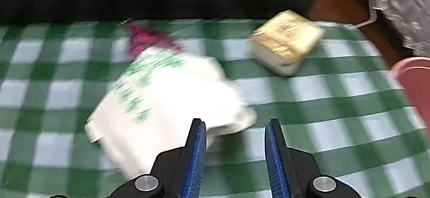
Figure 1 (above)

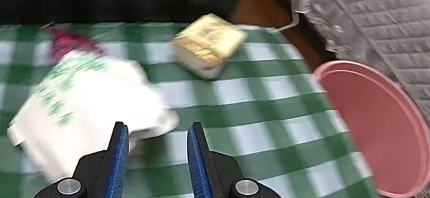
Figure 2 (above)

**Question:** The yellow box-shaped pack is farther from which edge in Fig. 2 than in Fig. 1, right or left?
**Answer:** right

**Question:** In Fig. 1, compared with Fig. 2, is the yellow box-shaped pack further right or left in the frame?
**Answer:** right

